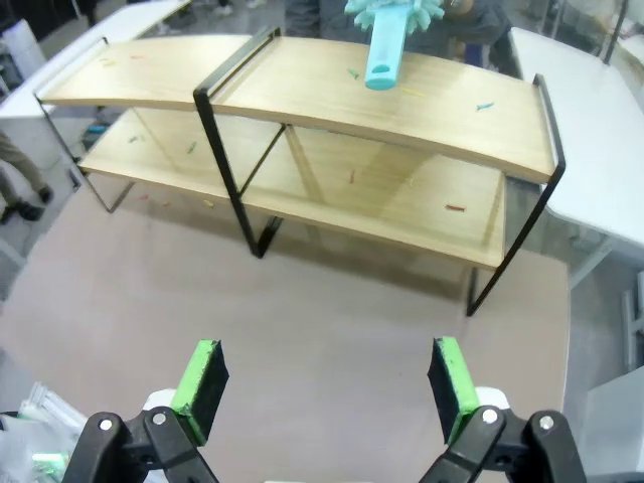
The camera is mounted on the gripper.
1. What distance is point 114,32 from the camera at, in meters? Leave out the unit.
1.535
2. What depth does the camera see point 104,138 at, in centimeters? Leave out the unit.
68.1
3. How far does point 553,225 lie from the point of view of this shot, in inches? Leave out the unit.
55.7
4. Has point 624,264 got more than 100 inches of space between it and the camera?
No.
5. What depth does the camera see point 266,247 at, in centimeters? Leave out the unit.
68.6
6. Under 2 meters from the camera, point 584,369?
Yes.
